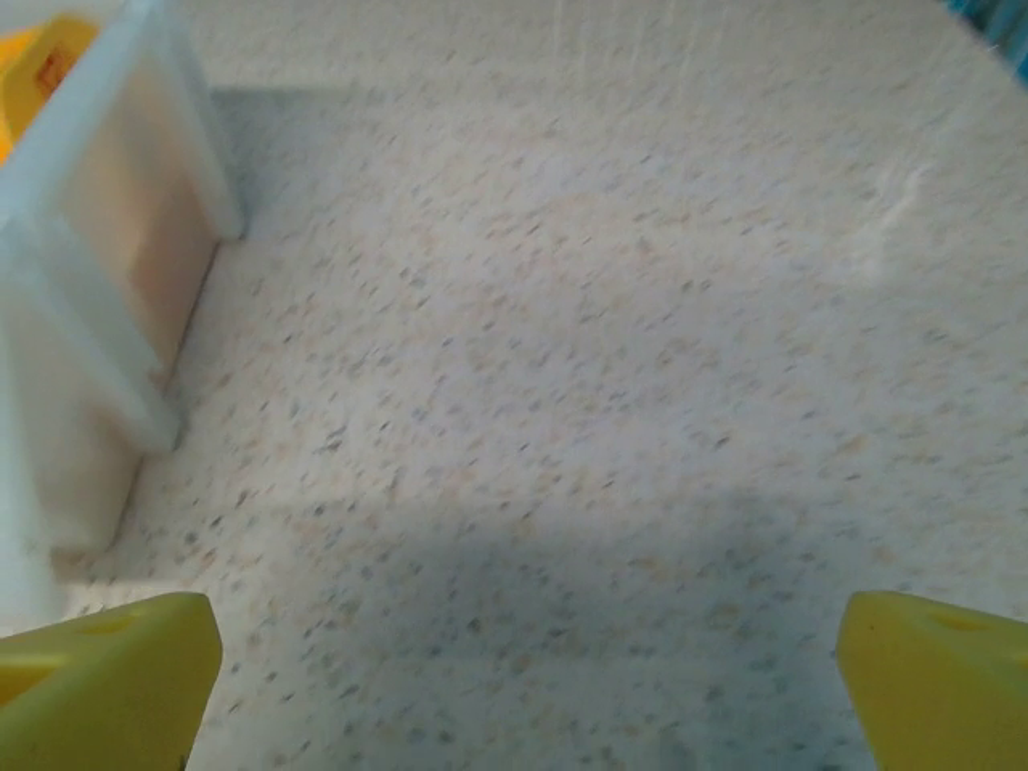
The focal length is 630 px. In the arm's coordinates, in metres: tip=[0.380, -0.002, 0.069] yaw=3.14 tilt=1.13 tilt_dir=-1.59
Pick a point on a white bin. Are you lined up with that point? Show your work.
White bin: pixel (95, 305)
Going straight down, the gripper lands at: (516, 713)
Error right in the image ≈ -0.094 m
Error up in the image ≈ 0.071 m
Image right, in the arm's axes = (cos(yaw), sin(yaw)) = (cos(3.14), sin(3.14)) = (-1.000, 0.002)
Image up, in the arm's axes = (-sin(yaw), cos(yaw)) = (-0.002, -1.000)
Move = error right × image right + error up × image up = -0.094 × (-1.000, 0.002) + 0.071 × (-0.002, -1.000) = (0.094, -0.071) m
New position = tip + move = (0.380, -0.002) + (0.094, -0.071) = (0.474, -0.073) m
Distance to move = √(0.094² + (-0.071)²) = 0.118 m
Lined up (within 0.02 m)? 0.118 ≥ 0.02, so no
